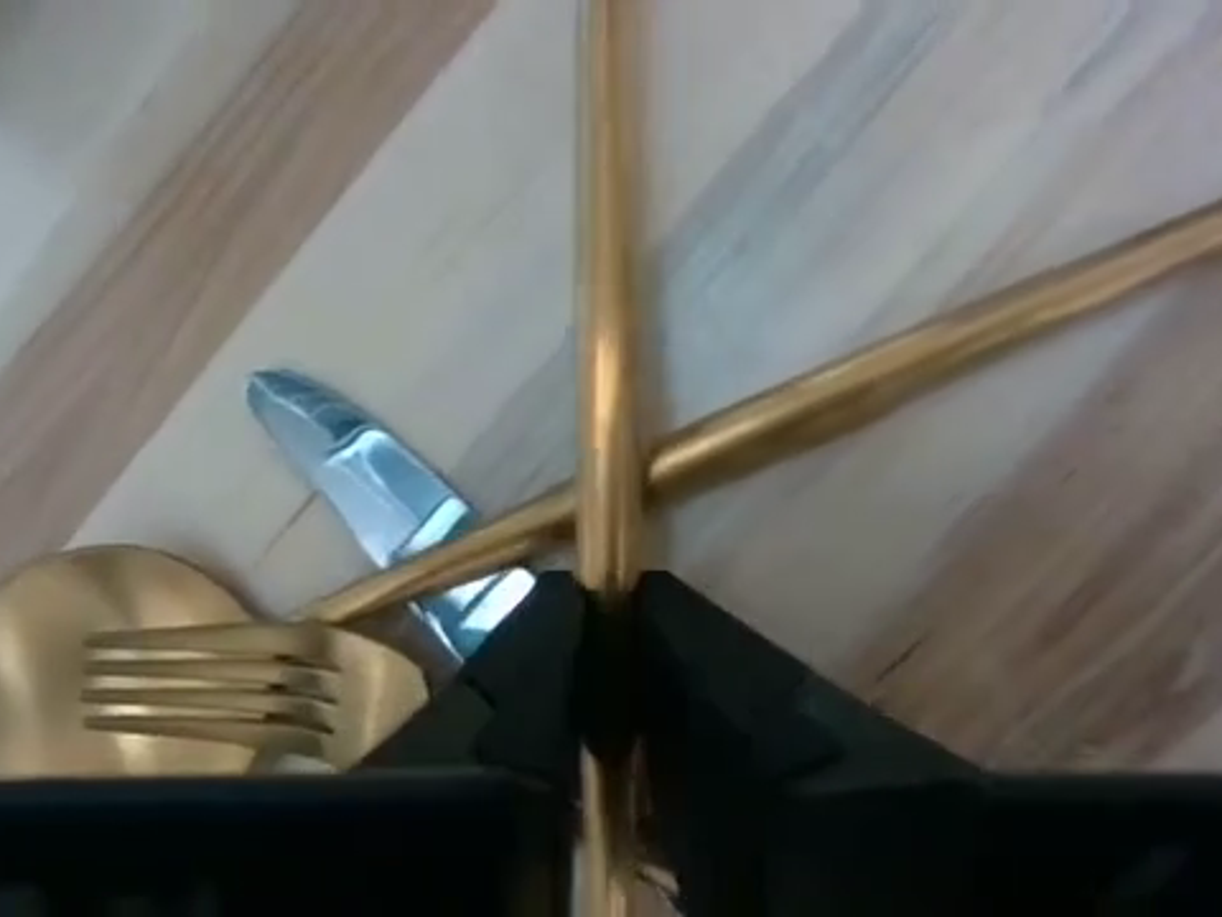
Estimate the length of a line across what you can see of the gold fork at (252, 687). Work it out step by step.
True span ~ 1.8 cm
Edge pixels: (244, 745), (262, 627)
Span in the image = sqrt((262 - 244)**2 + (745 - 627)**2) = 119 px
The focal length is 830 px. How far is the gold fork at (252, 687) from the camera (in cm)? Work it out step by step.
Depth = focal length * true span / span in the image = 830 * 1.8 / 119 = 12.6 cm
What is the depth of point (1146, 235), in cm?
9.7
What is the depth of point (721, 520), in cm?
11.1
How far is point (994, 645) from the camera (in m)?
0.100
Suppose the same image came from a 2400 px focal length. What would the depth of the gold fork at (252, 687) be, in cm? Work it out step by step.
Depth = focal length * true span / span in the image = 2400 * 1.8 / 119 = 36.3 cm
